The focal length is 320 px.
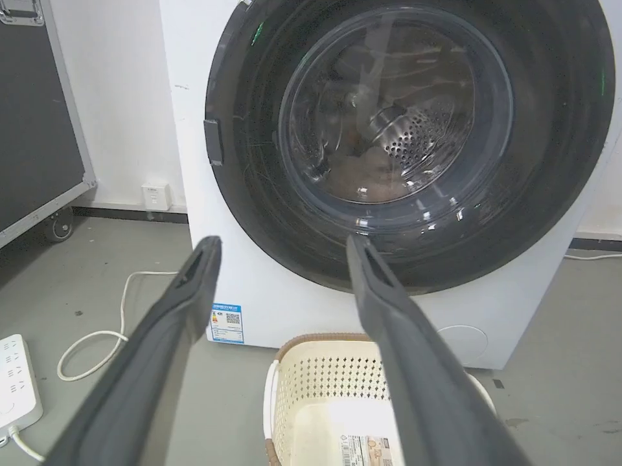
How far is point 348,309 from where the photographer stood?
0.599 meters

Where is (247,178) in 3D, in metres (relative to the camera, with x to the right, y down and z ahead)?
(-0.092, -0.079, 0.453)

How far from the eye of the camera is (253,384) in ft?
2.070

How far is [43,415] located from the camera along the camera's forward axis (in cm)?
54.4

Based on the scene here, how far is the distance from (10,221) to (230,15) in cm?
86.8

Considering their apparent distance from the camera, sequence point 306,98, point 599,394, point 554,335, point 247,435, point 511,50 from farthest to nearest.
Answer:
1. point 554,335
2. point 599,394
3. point 247,435
4. point 306,98
5. point 511,50

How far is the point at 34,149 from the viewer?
2.765ft

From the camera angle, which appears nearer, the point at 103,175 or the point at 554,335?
the point at 554,335

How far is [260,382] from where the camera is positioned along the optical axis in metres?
0.633

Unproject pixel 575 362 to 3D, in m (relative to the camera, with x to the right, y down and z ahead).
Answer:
(0.586, 0.287, 0.720)

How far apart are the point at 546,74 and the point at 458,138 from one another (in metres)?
0.129

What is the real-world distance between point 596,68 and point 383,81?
0.232 meters

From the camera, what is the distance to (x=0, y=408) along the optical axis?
20.38 inches

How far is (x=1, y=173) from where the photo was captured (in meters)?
0.743

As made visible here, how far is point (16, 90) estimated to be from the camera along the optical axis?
2.494ft

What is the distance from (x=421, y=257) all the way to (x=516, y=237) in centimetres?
12.6

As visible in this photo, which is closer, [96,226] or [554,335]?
[554,335]

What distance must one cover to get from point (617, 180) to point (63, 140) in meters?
1.760

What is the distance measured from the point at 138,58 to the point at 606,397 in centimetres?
143.5

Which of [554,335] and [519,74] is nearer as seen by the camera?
[519,74]

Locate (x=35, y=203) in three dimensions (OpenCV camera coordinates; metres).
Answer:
(-0.814, -0.087, 0.864)

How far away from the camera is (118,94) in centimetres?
96.2

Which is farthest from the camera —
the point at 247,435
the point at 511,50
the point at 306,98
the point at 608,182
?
the point at 608,182
